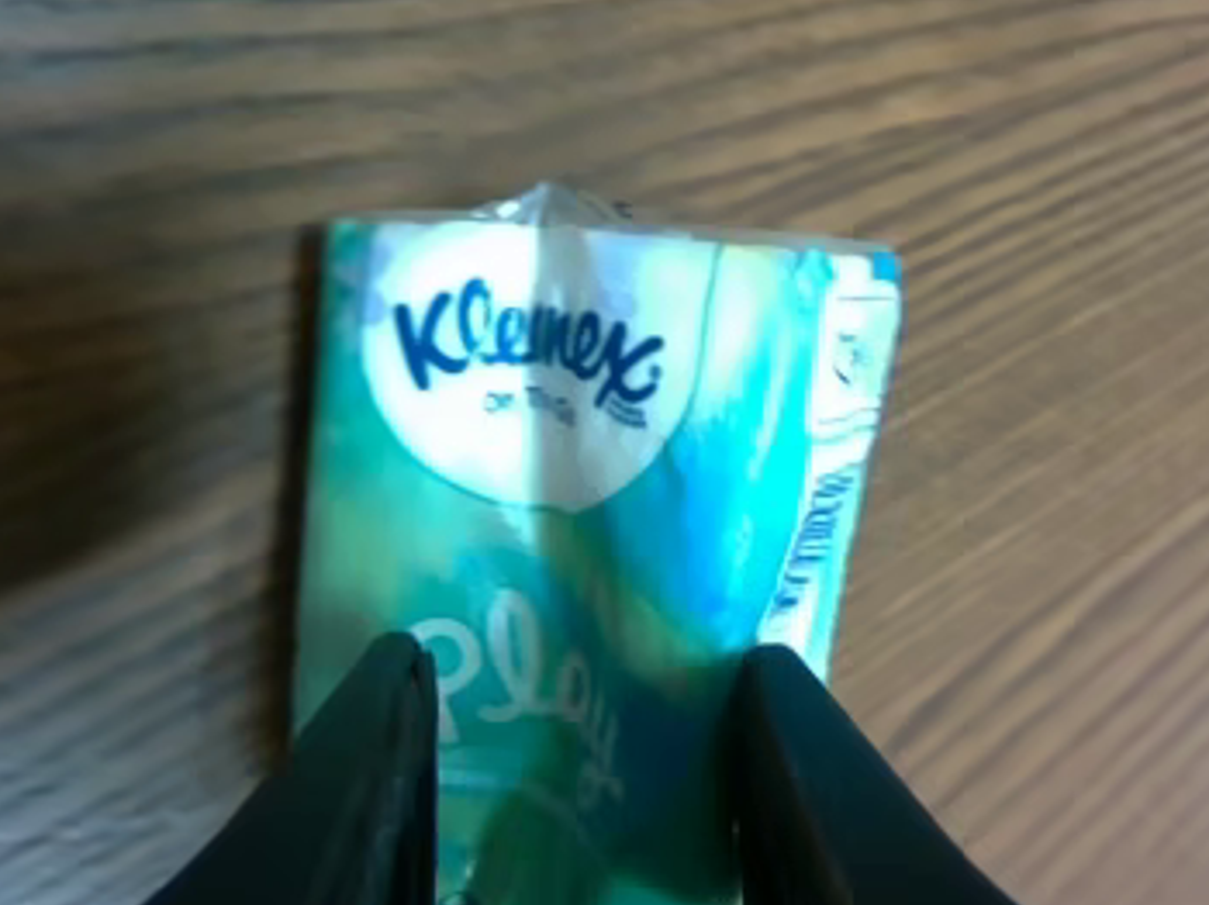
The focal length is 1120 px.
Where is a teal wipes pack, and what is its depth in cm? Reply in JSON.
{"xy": [606, 374], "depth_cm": 8.6}
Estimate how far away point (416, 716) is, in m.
0.081
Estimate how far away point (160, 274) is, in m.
0.110
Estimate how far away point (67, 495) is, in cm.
10.7
